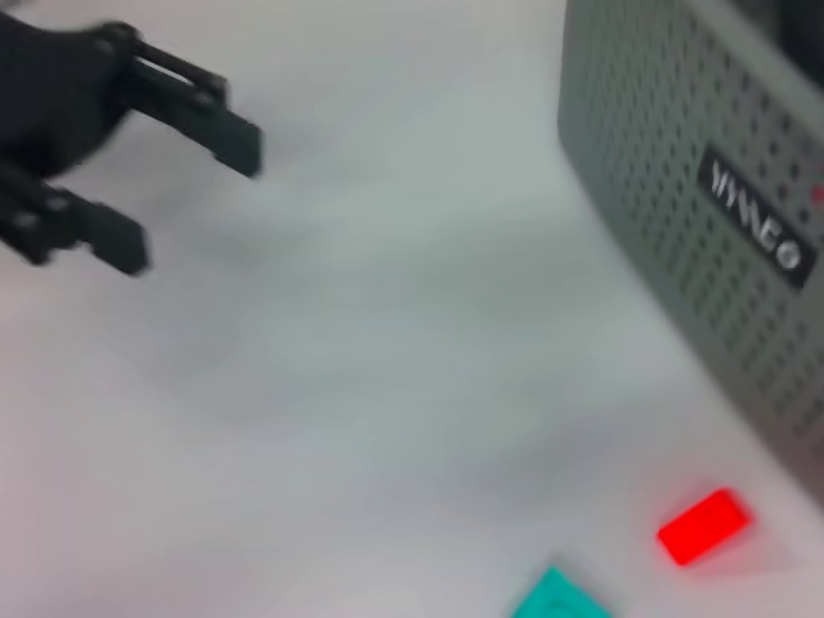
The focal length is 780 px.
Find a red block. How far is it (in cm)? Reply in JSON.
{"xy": [719, 515], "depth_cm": 29.5}
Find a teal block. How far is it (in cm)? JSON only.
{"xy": [556, 598], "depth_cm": 29.3}
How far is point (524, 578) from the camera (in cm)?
30.4
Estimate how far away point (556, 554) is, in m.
0.308
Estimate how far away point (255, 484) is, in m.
0.330
